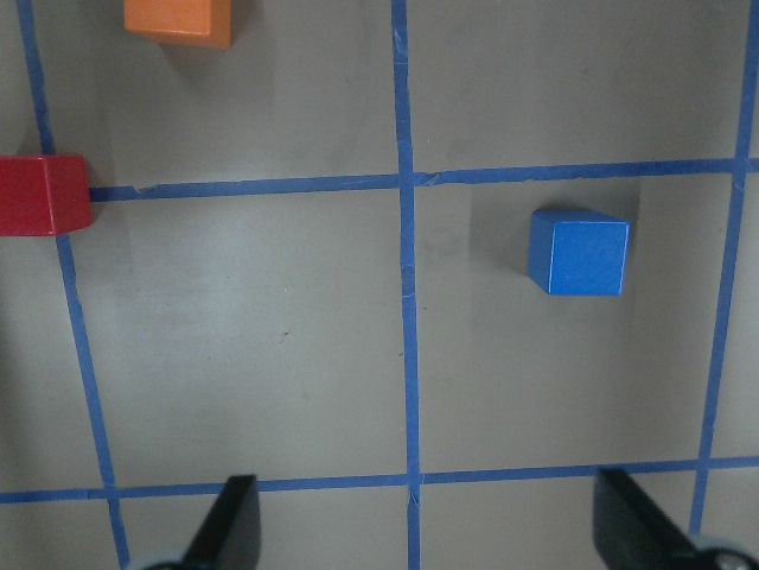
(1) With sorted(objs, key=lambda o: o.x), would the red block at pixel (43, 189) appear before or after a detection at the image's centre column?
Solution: Before
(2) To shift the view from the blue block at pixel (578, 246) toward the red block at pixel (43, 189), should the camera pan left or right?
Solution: Left
